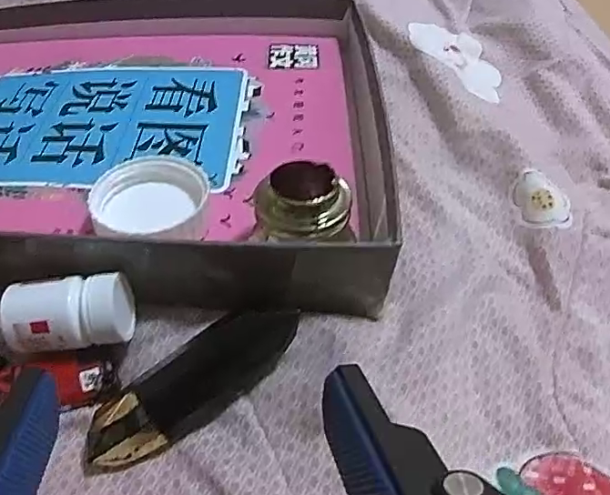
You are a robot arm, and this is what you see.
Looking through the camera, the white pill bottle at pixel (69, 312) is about 18.1cm away.
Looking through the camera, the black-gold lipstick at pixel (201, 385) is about 17.9cm away.
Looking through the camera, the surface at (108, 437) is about 17.0cm away.
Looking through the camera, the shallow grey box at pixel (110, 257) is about 19.1cm away.
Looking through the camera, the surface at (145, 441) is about 17.3cm away.
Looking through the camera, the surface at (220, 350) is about 18.3cm away.
